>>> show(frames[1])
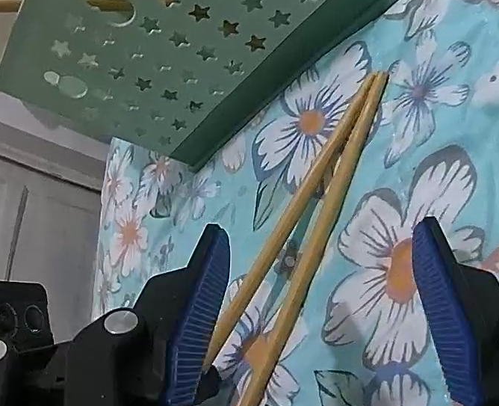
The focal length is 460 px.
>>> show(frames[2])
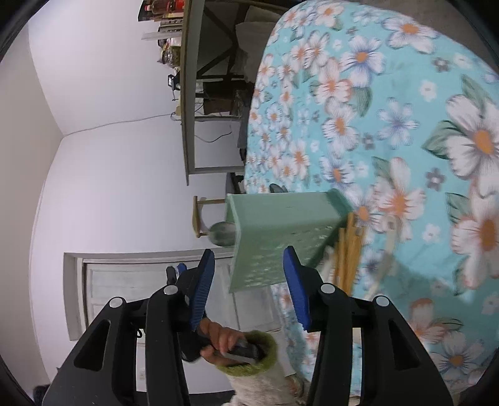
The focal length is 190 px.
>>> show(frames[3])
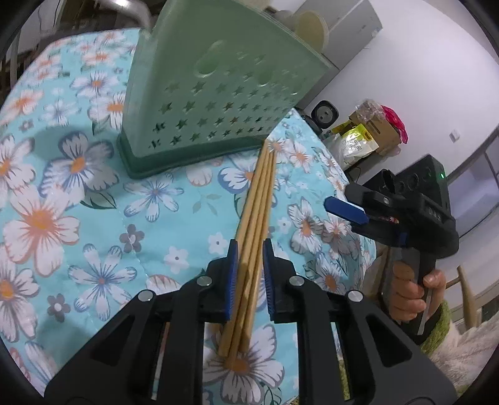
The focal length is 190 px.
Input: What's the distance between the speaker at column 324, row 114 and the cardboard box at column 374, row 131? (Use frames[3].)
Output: approx. 50.2 centimetres
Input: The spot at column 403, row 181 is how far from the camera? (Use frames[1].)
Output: approx. 15.3 centimetres
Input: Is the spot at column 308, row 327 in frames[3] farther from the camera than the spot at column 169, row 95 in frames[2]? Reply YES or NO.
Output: NO
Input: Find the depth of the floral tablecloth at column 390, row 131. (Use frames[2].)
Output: approx. 12.9 centimetres
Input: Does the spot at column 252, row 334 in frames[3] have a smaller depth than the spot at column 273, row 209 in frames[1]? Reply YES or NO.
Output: YES
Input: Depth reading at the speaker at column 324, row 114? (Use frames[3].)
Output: approx. 159.5 centimetres
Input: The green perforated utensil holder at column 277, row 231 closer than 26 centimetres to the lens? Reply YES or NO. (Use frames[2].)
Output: YES
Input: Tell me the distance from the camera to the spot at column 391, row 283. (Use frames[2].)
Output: approx. 13.8 centimetres
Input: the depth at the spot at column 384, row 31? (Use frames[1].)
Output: approx. 17.7 centimetres
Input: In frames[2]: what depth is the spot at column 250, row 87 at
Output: approx. 106.9 centimetres
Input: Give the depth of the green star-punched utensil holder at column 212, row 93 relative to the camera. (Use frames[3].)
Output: approx. 11.4 centimetres
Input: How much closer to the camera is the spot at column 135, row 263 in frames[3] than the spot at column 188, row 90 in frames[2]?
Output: 51.5 centimetres
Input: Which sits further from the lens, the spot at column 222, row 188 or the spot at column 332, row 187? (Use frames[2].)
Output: the spot at column 222, row 188
